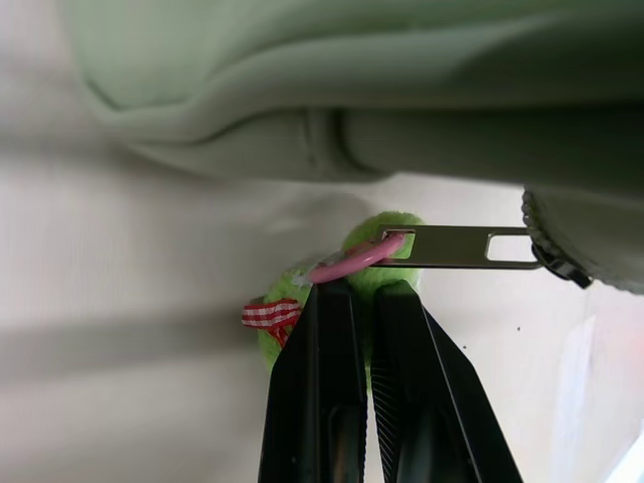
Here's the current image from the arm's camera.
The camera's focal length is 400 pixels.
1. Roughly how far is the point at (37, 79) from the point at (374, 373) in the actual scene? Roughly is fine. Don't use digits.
nine centimetres
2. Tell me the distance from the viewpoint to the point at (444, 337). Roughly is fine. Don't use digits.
seven centimetres
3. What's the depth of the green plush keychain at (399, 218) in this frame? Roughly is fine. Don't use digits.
nine centimetres
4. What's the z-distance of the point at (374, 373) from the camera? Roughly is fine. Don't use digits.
eight centimetres
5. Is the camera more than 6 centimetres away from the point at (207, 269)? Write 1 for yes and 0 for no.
1
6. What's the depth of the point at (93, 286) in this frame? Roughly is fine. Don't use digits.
nine centimetres
